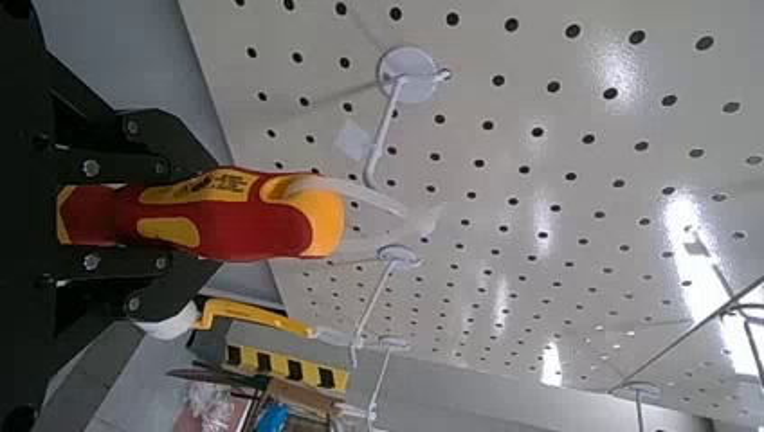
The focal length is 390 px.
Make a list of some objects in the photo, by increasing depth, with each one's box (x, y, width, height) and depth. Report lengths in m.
white metal hook: [362, 47, 90, 144]; 0.218 m
white pegboard: [180, 0, 584, 425]; 0.233 m
yellow handled tool: [195, 299, 120, 39]; 0.316 m
white metal hook: [348, 245, 75, 122]; 0.344 m
white metal hook: [622, 382, 39, 50]; 0.436 m
white metal hook: [366, 337, 45, 95]; 0.476 m
clear plastic bag: [187, 382, 47, 50]; 2.300 m

